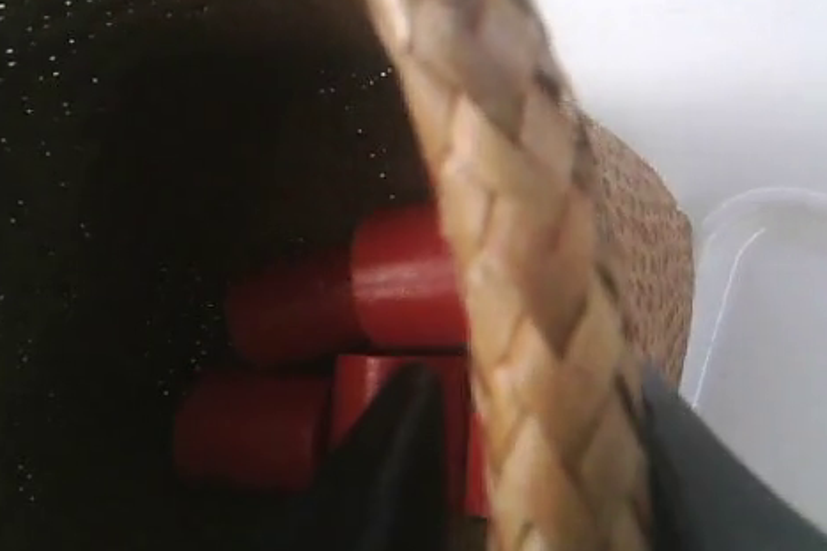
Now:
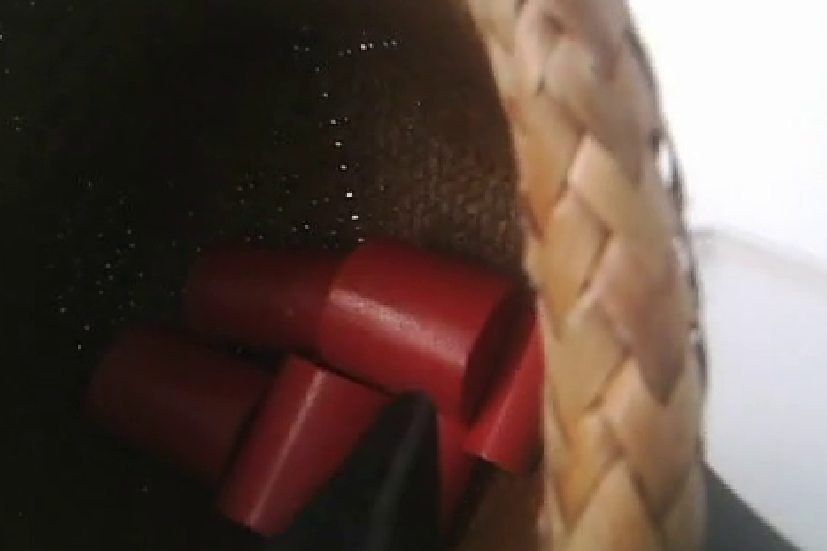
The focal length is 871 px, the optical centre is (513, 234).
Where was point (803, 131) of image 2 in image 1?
out of view
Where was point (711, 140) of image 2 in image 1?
[777, 53]
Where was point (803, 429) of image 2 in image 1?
out of view
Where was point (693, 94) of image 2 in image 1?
out of view
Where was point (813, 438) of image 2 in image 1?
out of view
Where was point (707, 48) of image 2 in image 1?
out of view
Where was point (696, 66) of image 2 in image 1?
out of view
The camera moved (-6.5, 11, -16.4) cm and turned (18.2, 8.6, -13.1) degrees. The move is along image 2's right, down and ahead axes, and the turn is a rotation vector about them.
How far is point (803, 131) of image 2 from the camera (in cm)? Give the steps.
Match in image 1: out of view, so can't triangulate
Estimated depth ≈ 49.9 cm
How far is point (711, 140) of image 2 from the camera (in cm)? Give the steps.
Match in image 1: (777, 53)
Lens distortion: small
With the camera's turn undone = (777, 53) rotated by (-18.2, -8.6, 13.1) degrees = (640, 380)
Parallax in y = 380 − 140 = 240 px
Pixels from centre = 380 − 234 = 146 px
Depth = (focal length × move down − pixels from centre × move ahead) ÷ parallax = (871 × 11 − 146 × (-16.4)) ÷ 240 = (9581 − (-2394.4)) ÷ 240 = 11975.4 ÷ 240 = 49.9 cm
